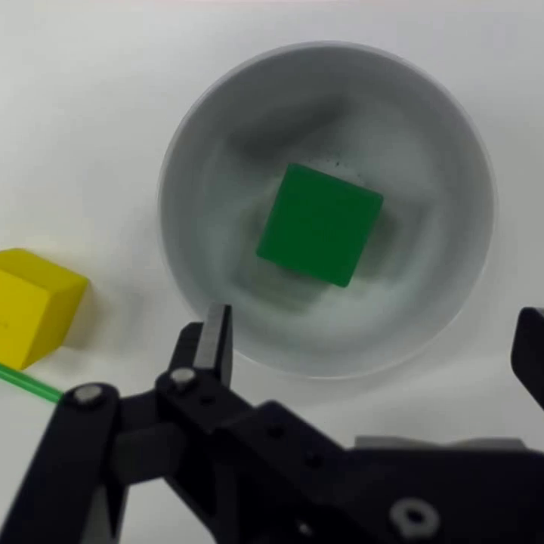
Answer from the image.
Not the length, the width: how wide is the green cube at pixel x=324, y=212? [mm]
~49mm
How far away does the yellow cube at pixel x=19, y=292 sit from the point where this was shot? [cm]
~29.1cm
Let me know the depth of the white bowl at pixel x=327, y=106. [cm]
~27.2cm
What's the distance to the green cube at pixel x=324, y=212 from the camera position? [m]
~0.269m
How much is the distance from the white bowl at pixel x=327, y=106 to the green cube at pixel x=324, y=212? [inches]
~2.1in
